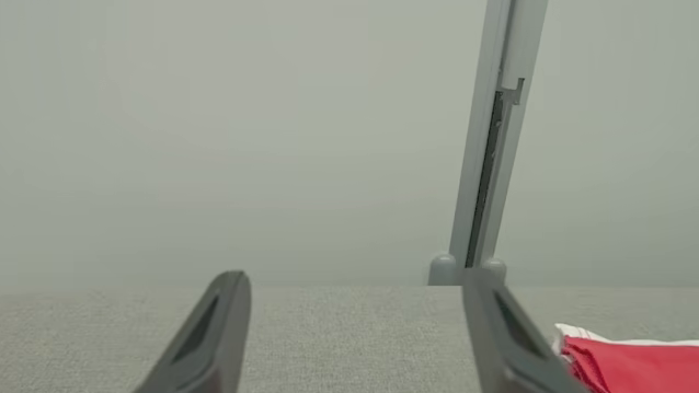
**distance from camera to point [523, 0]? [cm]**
Approximately 67.8 centimeters.

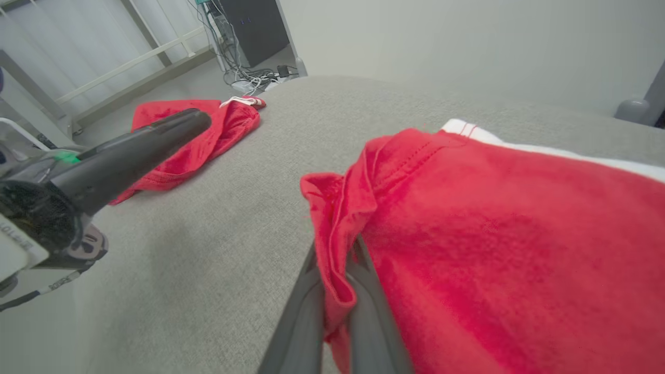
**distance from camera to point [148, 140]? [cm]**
Approximately 17.3 centimeters.

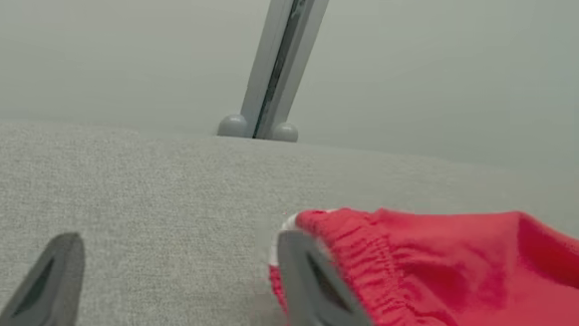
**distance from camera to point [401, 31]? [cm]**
Approximately 70.0 centimeters.

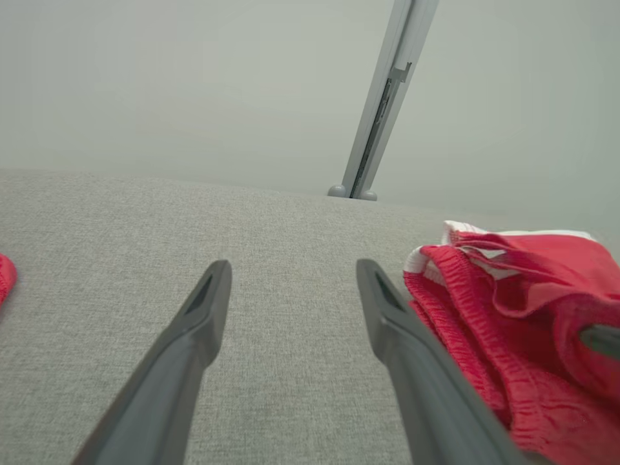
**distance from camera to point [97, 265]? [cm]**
Approximately 21.0 centimeters.

